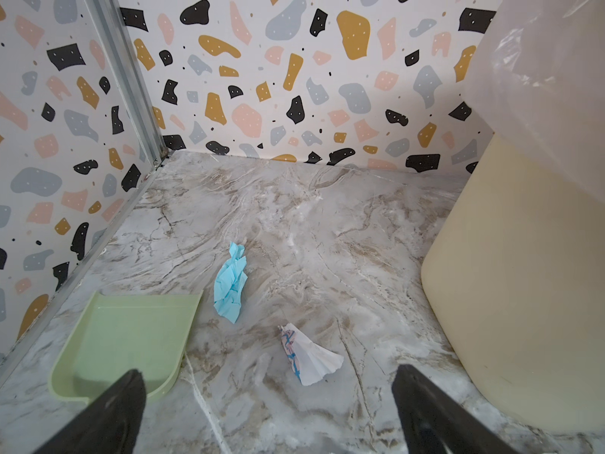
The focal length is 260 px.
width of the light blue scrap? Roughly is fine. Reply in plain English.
Looks like 34 millimetres.

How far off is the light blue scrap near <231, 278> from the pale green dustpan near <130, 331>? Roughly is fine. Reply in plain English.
About 123 millimetres, straight-line.

